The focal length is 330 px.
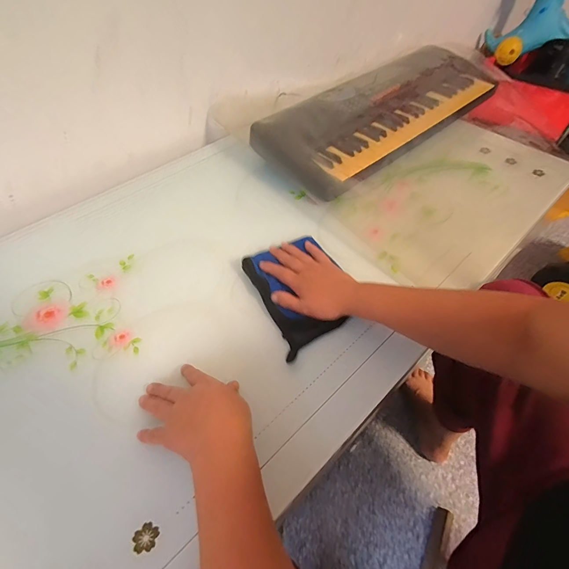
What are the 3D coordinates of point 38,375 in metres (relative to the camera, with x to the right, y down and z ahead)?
(-0.352, 0.130, 0.469)

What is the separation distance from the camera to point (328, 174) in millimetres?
669

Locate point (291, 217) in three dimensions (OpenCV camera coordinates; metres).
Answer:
(0.015, -0.137, 0.667)

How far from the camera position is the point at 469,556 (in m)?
0.369

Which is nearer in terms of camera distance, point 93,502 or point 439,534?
point 93,502

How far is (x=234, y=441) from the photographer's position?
320 millimetres

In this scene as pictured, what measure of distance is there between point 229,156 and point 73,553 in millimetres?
743

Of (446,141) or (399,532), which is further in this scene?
(446,141)

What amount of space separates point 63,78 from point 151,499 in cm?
72.6

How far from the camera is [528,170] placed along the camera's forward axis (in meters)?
0.745

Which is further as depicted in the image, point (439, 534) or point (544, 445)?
point (439, 534)

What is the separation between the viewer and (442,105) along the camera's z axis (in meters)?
0.851

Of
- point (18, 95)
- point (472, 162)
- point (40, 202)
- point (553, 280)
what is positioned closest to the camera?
point (18, 95)

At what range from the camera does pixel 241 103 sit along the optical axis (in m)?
0.826

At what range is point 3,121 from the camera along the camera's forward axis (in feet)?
1.927

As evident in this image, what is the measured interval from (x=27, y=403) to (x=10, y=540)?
0.158 meters

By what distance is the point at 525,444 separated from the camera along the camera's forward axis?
44.9cm

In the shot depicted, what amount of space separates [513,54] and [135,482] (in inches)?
73.54

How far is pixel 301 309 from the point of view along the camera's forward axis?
0.502 meters

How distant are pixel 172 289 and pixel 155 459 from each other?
27.4 centimetres

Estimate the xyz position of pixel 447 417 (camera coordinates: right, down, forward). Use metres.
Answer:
(0.326, 0.267, 0.654)

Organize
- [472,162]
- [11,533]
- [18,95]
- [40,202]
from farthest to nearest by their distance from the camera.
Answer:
[472,162]
[40,202]
[18,95]
[11,533]

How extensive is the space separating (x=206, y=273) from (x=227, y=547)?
418 millimetres
